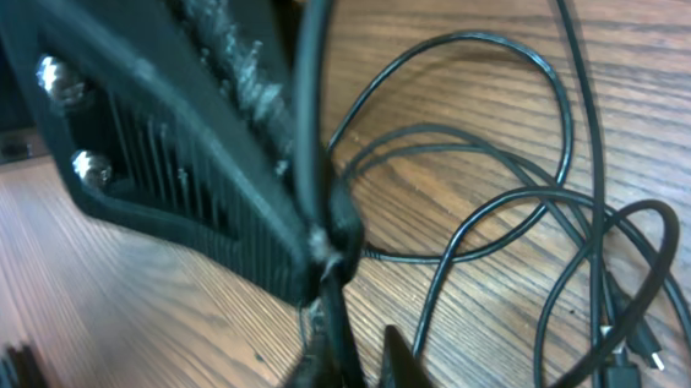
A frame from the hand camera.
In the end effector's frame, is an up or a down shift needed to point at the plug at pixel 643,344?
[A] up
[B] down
B
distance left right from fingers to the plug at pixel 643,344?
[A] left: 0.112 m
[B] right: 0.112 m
B
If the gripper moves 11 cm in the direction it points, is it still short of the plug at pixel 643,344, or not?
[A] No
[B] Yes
A
